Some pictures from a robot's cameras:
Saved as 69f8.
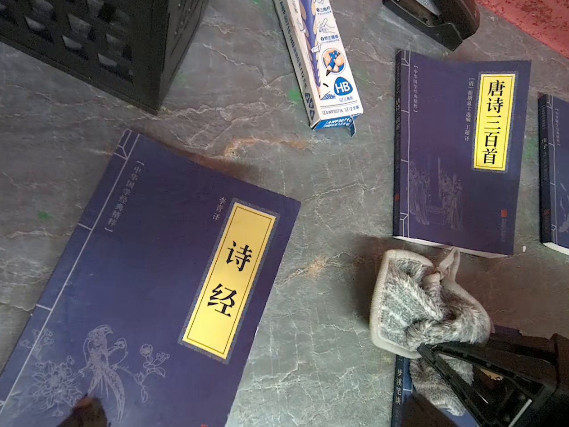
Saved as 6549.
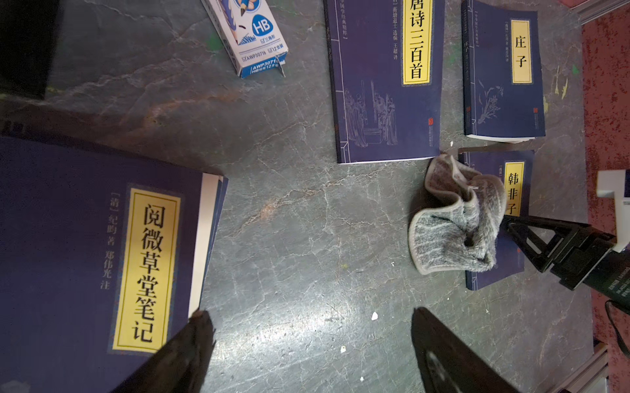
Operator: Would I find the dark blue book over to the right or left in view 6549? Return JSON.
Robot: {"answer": "right"}
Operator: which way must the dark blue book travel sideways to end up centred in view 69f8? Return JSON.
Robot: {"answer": "right"}
